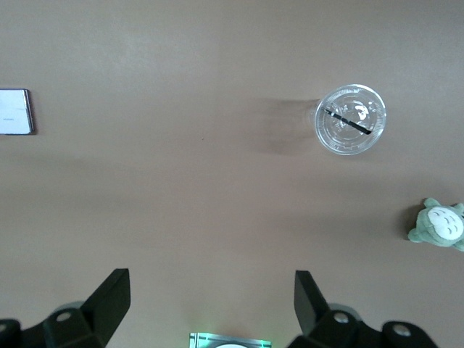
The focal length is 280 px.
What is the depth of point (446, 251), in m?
0.578
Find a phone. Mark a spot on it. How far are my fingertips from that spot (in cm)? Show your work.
Where the fingertips would meet: pixel (215, 277), depth ≈ 16.4 cm
Phone: pixel (16, 112), depth ≈ 54.3 cm
Forward = object depth - fingertip depth = 54.3 - 16.4 = 37.9 cm
Right of the fingertips ≈ -41.4 cm
Down from the fingertips ≈ -18.3 cm
Straight-line distance = √(forward² + right² + down²) = √(37.9² + (-41.4)² + (-18.3)²) = 59.0 cm
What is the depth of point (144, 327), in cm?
67.0
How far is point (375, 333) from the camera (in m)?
0.103
